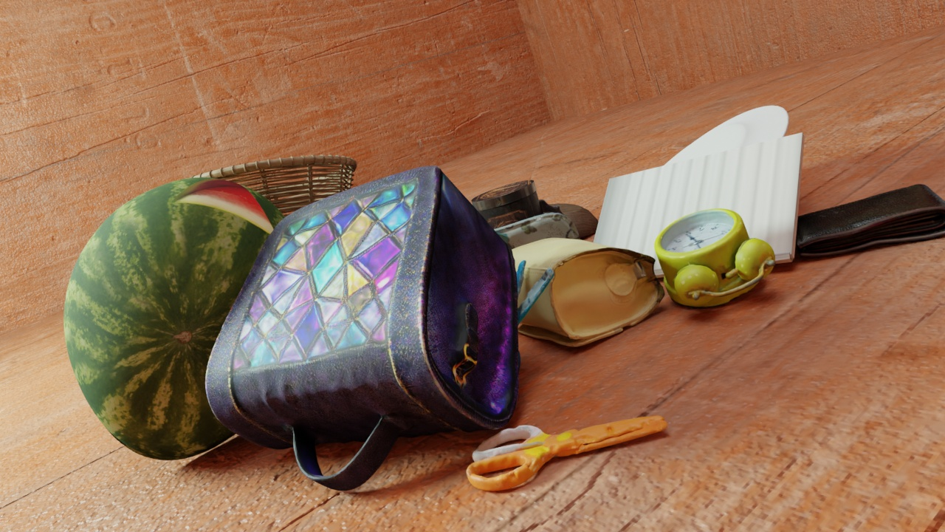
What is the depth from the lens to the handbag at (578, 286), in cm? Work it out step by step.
Edge pixels: (519, 293), (664, 293)
Real size parallel to the image plane ≈ 13.1 cm
Size in pixels = 664 - 519 = 145 px
Focal length ≈ 680 px
Depth = focal length × real size / size in pixels = 680 × 13.1 / 145 = 61.4 cm
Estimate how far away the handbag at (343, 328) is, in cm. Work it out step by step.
Edge pixels: (360, 185), (358, 486)
Real size parallel to the image plane ≈ 22.7 cm
Size in pixels = √((360 - 358)² + (486 - 185)²) = 301 px
Depth = focal length × real size / size in pixels = 680 × 22.7 / 301 = 51.3 cm
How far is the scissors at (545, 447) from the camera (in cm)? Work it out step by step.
Edge pixels: (474, 487), (658, 416)
Real size parallel to the image plane ≈ 12.2 cm
Size in pixels = √((658 - 474)² + (487 - 416)²) = 197 px
Depth = focal length × real size / size in pixels = 680 × 12.2 / 197 = 42.1 cm
